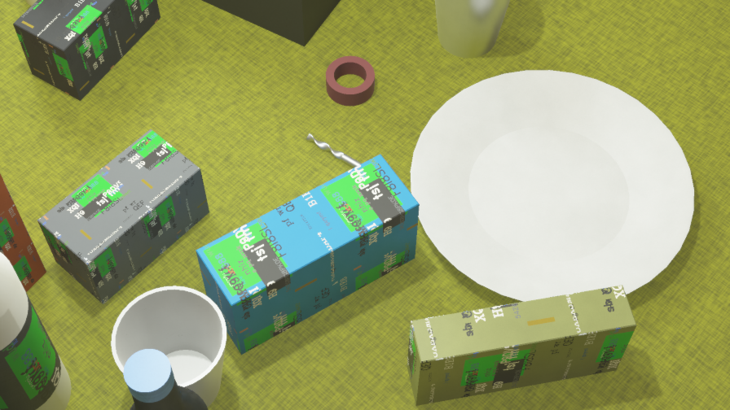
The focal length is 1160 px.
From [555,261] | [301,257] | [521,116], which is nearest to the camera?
[301,257]

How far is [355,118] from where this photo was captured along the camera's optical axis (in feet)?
3.703

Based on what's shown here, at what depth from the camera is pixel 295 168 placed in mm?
1097

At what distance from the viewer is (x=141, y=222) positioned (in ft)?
3.231

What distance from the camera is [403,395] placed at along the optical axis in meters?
0.974

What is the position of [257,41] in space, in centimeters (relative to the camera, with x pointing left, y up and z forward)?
(10.9, 16.6, 117.9)

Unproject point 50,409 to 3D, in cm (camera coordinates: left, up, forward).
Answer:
(25.6, -16.7, 94.2)

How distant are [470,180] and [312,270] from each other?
0.697ft

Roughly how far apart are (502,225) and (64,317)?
15.71 inches

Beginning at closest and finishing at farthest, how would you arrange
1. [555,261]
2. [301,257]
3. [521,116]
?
1. [301,257]
2. [555,261]
3. [521,116]

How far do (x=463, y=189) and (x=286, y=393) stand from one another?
0.840ft

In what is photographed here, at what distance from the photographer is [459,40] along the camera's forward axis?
1144mm

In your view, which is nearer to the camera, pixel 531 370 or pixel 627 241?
pixel 531 370

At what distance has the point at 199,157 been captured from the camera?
1.103 meters

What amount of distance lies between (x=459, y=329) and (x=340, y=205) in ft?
0.479

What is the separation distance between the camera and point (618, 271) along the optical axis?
1.023m

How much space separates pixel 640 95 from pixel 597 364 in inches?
12.21

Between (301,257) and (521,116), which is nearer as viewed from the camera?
(301,257)

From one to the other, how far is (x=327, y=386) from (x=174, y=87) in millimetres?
355

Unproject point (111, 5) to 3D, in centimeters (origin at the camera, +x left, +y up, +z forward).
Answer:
(24.2, 19.1, 110.5)

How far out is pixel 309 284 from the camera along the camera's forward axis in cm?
96.4

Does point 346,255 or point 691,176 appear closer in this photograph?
point 346,255

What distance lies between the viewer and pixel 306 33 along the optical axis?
116.6 cm
